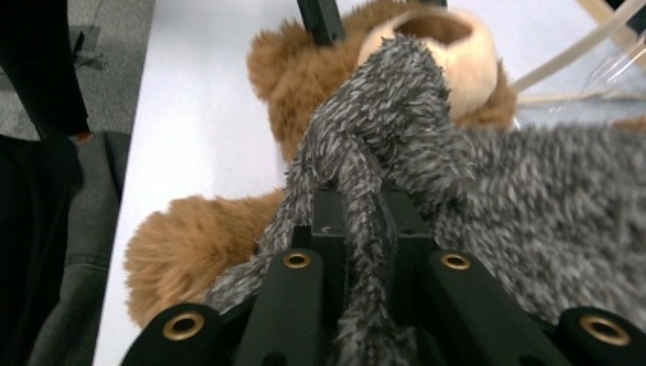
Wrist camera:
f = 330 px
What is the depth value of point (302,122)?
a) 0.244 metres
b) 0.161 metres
b
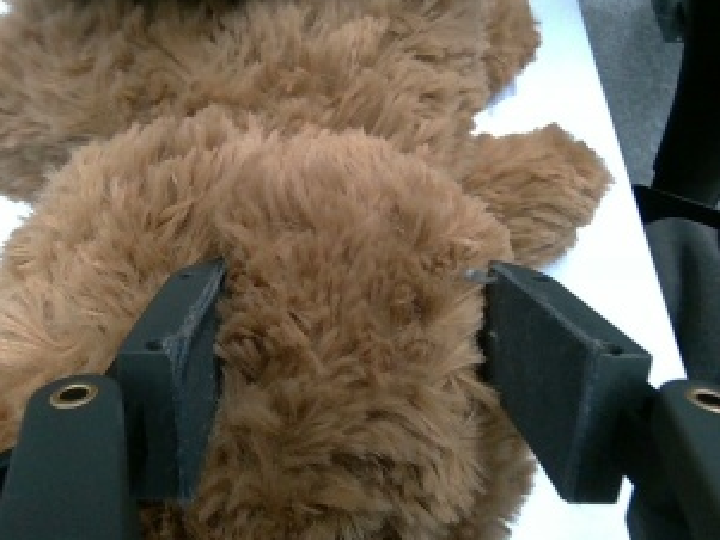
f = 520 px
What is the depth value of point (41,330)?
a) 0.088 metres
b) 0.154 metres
a
